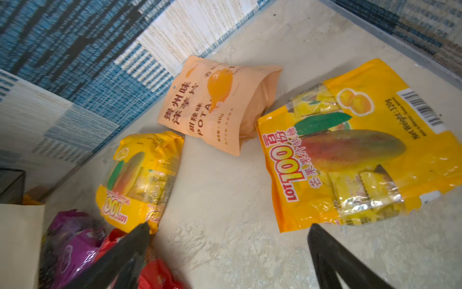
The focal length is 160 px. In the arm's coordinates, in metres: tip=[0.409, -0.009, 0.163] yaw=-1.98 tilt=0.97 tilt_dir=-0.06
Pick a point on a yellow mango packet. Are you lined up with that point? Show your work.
Yellow mango packet: at (350, 154)
Spot straight below the gripper: (276, 226)
Offset right in the picture ≈ 0.092 m
Offset up in the picture ≈ 0.063 m
Picture right, in the arm's axes = (cos(yaw), sin(yaw)) = (cos(-1.98), sin(-1.98)) = (-0.398, -0.917)
Picture up, in the arm's axes = (-sin(yaw), cos(yaw)) = (0.917, -0.398)
Move = offset right · picture right + offset up · picture up = 0.092 · (-0.398, -0.917) + 0.063 · (0.917, -0.398) = (0.021, -0.109) m
New position = tip + move = (0.409, -0.009) + (0.021, -0.109) = (0.430, -0.118) m
Length of the move = √(0.021² + (-0.109)²) = 0.111 m
Lined up (within 0.02 m)? 0.111 ≥ 0.02, so no
